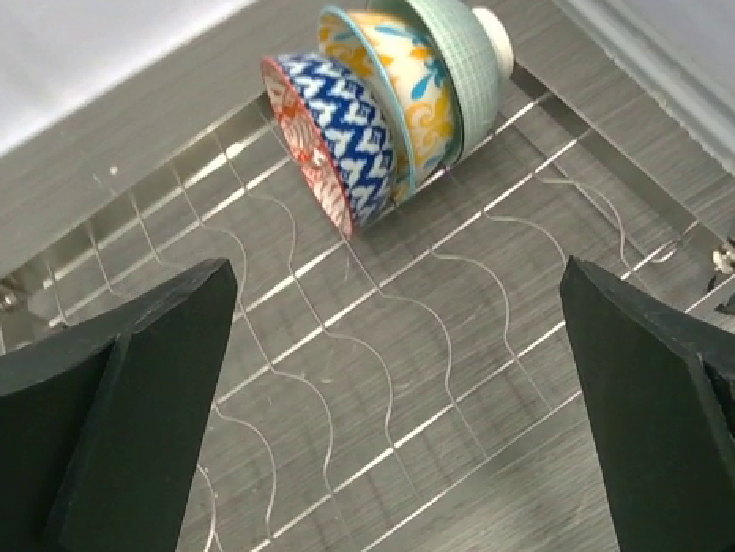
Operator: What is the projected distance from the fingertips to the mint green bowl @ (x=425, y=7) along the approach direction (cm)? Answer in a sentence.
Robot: Along the tool axis, the mint green bowl @ (x=425, y=7) sits beyond the tool tip by 20.7 centimetres.
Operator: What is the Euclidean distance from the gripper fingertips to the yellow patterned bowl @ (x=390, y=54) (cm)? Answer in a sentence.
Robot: The yellow patterned bowl @ (x=390, y=54) sits 19.4 centimetres from the gripper's fingertips.
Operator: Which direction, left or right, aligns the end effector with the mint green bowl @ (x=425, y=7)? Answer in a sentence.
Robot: Relative to my fingers, the mint green bowl @ (x=425, y=7) is on my right.
